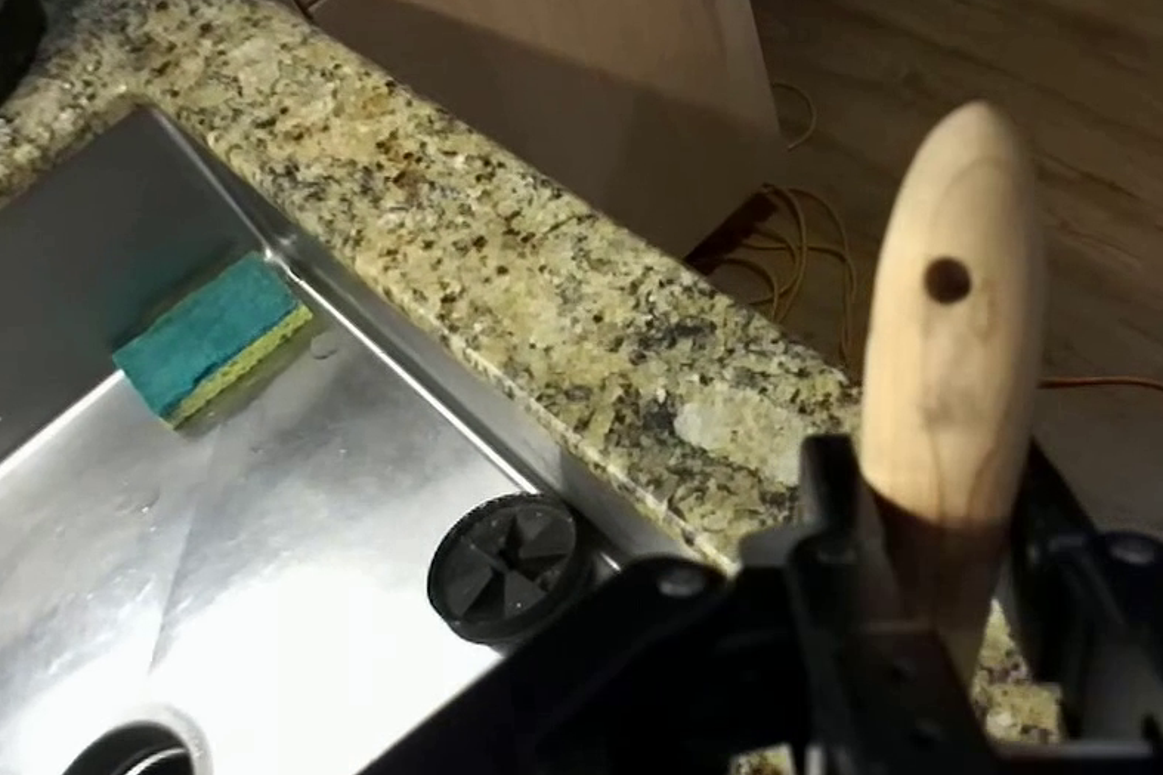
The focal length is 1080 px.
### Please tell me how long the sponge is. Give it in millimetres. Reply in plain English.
I'd say 113 millimetres.

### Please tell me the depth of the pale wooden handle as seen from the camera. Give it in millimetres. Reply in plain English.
Maybe 137 millimetres.

